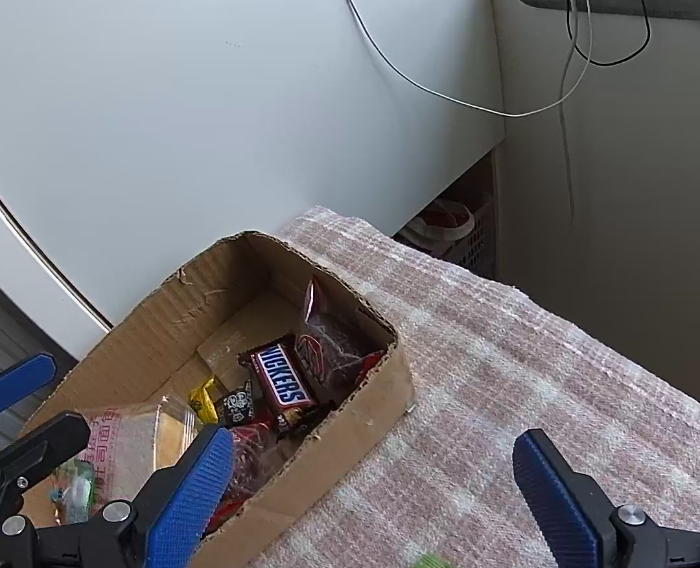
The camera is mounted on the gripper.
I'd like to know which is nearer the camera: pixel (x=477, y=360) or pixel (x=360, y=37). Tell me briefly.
pixel (x=477, y=360)
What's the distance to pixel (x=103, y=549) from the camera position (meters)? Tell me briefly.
Around 0.052 metres.
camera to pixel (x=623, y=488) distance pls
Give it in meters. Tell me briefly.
Roughly 0.150 metres from the viewpoint.
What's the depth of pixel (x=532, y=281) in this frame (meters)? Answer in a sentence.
It's roughly 0.781 metres from the lens.
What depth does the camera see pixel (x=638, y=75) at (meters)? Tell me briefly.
0.358 metres.
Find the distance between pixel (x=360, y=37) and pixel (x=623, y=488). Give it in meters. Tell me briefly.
Best guess: 0.434 metres.
